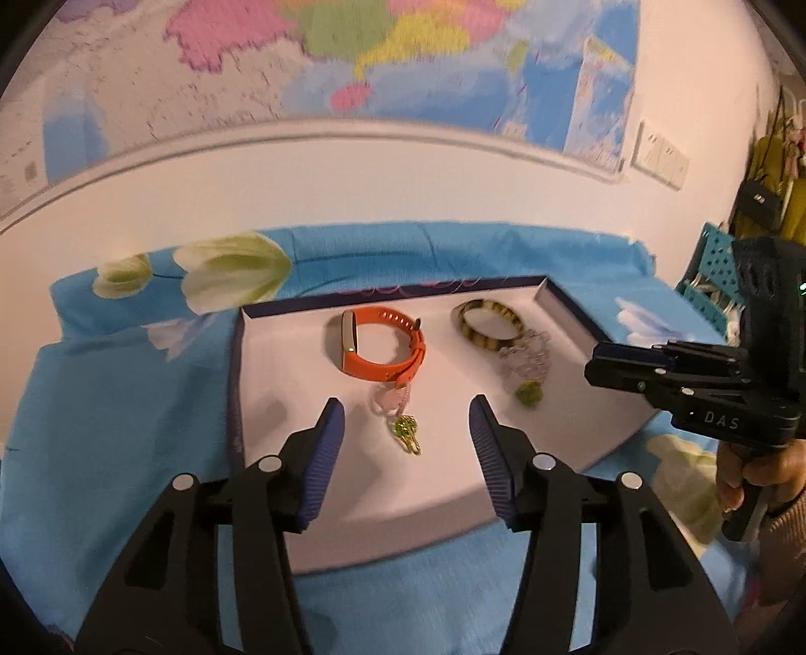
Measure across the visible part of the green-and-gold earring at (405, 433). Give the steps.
Actual size ~ 2.3 cm
Endpoints: (402, 414), (408, 452)
Size in pixels = sqrt((408 - 402)**2 + (452 - 414)**2) = 38 px
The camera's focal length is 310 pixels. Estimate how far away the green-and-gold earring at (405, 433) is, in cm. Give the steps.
Distance = focal length * actual size / size in pixels = 310 * 2.3 / 38 = 18.8 cm
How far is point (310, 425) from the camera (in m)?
0.178
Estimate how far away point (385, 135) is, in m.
0.260
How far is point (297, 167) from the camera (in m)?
0.253
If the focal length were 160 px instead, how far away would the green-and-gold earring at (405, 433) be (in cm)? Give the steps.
Distance = focal length * actual size / size in pixels = 160 * 2.3 / 38 = 9.7 cm
